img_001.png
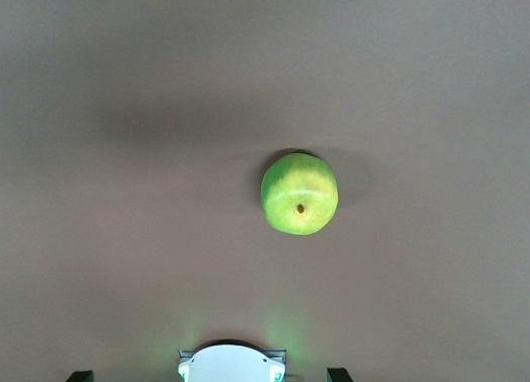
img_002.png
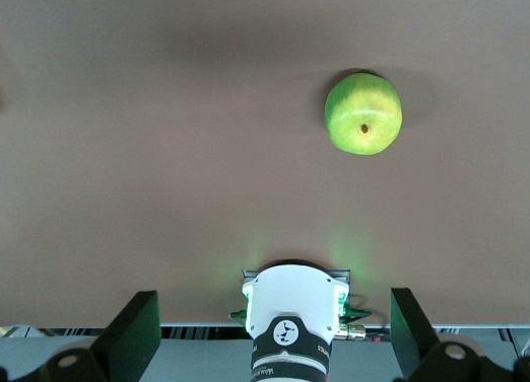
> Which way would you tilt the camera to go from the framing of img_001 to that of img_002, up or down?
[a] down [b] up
[a] down
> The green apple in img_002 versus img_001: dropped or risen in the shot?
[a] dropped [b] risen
[b] risen
